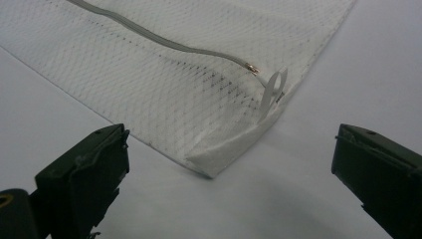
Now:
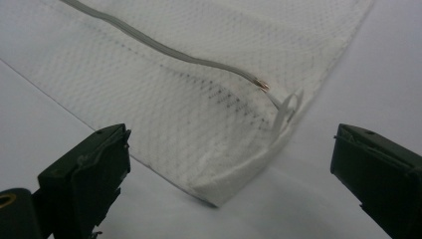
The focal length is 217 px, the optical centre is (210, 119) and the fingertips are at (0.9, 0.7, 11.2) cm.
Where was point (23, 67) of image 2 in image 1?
[32, 60]
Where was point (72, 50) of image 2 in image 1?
[77, 44]
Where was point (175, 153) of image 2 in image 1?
[173, 132]
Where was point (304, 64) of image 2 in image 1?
[293, 50]
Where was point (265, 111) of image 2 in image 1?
[254, 91]
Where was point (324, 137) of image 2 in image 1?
[312, 116]
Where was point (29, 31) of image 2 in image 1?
[37, 28]
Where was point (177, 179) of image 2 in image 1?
[175, 155]
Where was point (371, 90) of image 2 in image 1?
[357, 73]
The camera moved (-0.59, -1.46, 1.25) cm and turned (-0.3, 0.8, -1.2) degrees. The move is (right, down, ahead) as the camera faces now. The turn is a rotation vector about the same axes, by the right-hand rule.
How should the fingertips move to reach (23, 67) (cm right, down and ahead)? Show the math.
Match in image 1: (32, 60)
Lens distortion: small
Corrected for the turn = (32, 60) rotated by (0.3, -0.8, 1.2) degrees = (28, 54)
Parallax in y = 54 - 67 = -13 px
Pixels from centre = 54 - 119 = -65 px
Depth = (focal length * move down - pixels from centre * move ahead) / parallax = (217 * (-1.46) - (-65) * 1.25) / (-13) = (-316.82 - (-81.25)) / (-13) = -235.57 / (-13) = 18.1 cm
Right of the camera: about -15.8 cm
Down from the camera: about -4.4 cm
Offset = (right, down, depth) - fingertips = (-15.8, -4.4, 18.1) - (0.9, 0.7, 11.2) = (-16.7, -5.1, 6.9) cm
Between the fingers? no
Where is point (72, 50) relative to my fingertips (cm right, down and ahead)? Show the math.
Match in image 1: (77, 44)
Lens distortion: small
Corrected for the turn = (77, 44) rotated by (0.3, -0.8, 1.2) degrees = (74, 39)
Parallax in y = 39 - 50 = -11 px
Pixels from centre = 39 - 119 = -80 px
Depth = (focal length * move down - pixels from centre * move ahead) / parallax = (217 * (-1.46) - (-80) * 1.25) / (-11) = (-316.82 - (-100)) / (-11) = -216.82 / (-11) = 19.7 cm
Right of the camera: about -12.7 cm
Down from the camera: about -6.3 cm
Offset = (right, down, depth) - fingertips = (-12.7, -6.3, 19.7) - (0.9, 0.7, 11.2) = (-13.6, -7.0, 8.5) cm
Between the fingers? no
